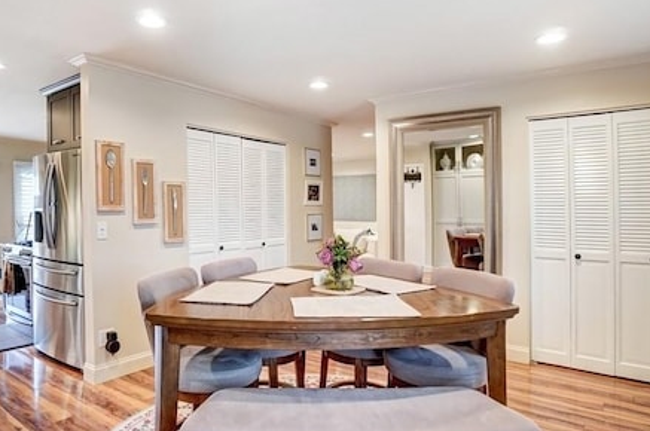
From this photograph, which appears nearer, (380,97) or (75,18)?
(75,18)

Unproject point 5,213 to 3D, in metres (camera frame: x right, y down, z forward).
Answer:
(-4.88, -0.03, 6.24)

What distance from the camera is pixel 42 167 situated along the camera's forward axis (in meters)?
3.36

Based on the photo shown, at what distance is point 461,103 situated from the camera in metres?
3.78

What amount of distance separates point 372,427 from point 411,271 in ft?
4.09

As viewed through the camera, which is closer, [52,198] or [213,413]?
[213,413]

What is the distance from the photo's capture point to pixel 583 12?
94.6 inches

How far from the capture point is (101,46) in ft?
8.79

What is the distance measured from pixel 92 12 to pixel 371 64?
185 centimetres

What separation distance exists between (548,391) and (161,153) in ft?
10.9

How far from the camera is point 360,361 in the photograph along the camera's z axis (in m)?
2.20

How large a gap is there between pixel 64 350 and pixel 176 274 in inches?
74.2

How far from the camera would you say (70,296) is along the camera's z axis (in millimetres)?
3137

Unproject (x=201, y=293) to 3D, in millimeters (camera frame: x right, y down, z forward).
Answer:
(-574, 360, 1956)

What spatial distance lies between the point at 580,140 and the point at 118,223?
3521 mm

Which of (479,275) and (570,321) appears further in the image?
(570,321)

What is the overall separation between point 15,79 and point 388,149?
3260 mm

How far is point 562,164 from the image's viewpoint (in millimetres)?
3443

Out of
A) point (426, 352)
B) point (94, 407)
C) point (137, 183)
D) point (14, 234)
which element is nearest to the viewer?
point (426, 352)

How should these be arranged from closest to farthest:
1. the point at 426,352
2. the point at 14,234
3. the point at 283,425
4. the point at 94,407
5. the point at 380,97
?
the point at 283,425, the point at 426,352, the point at 94,407, the point at 380,97, the point at 14,234

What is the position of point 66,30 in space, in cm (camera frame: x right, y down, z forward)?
(-151, -108, 240)

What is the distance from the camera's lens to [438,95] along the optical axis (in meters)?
3.88

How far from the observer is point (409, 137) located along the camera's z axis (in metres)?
4.09
